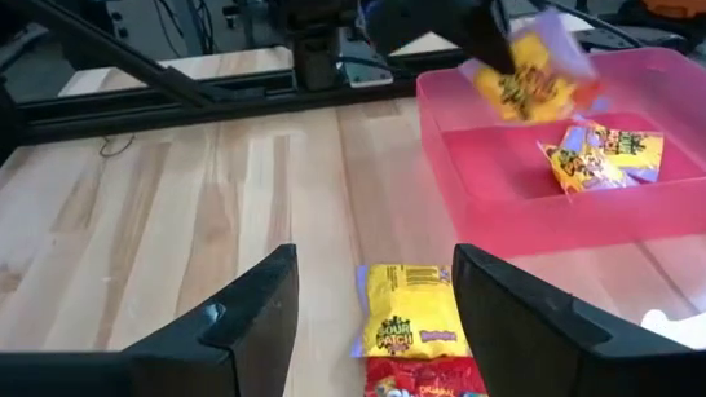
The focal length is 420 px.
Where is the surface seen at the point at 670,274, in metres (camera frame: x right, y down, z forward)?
(0.228, 0.055, 0.302)

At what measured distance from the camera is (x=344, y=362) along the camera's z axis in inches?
10.62

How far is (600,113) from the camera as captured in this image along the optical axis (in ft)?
1.472

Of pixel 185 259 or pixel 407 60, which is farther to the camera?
pixel 407 60

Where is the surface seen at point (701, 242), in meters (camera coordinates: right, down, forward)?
(0.266, 0.034, 0.321)

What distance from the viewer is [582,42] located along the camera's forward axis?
0.526 meters

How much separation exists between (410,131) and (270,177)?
156 mm

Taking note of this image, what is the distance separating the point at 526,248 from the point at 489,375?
0.245 meters

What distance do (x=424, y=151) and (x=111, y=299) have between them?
0.995 feet

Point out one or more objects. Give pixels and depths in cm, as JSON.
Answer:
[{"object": "red square packet", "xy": [429, 396], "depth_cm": 23.3}, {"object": "flat yellow packet", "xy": [407, 311], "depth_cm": 27.2}]

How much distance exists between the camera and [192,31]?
143.2cm

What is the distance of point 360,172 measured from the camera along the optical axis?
1.331ft

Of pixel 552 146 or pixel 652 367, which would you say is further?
pixel 552 146

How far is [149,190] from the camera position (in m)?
0.406

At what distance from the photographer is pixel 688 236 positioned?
32.7cm

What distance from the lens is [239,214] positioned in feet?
1.232

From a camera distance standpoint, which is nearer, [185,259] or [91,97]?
[185,259]

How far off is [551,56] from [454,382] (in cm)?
22.0
